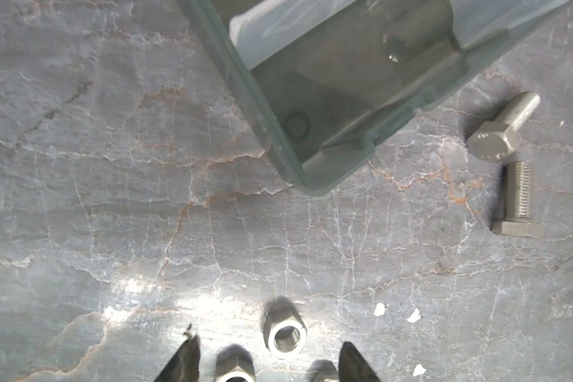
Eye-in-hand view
**the shiny silver hexagonal nut at column 284, row 330, width**
2.5cm

**Estimate the true distance between the dark grey plastic organizer box at column 333, row 55 and the shiny silver hexagonal nut at column 284, row 330.**
16.2cm

